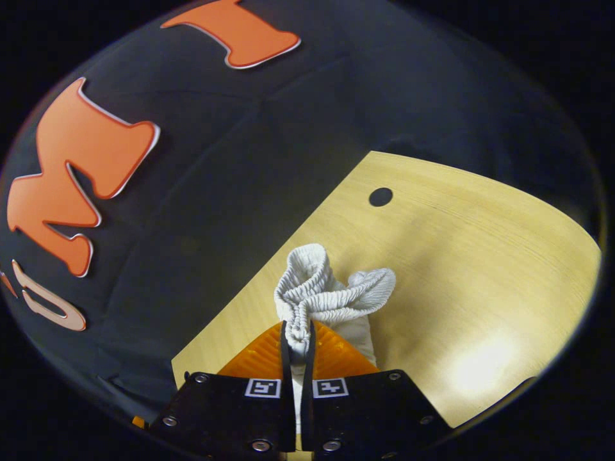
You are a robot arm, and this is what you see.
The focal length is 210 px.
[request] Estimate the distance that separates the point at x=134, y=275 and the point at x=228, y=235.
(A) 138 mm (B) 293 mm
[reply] B
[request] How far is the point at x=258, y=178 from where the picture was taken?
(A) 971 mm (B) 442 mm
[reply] B
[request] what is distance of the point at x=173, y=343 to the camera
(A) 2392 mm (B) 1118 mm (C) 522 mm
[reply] C
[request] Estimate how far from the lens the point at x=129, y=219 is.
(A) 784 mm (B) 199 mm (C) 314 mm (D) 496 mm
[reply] C
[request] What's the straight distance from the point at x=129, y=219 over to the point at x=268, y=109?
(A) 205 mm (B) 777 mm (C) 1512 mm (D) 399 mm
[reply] D
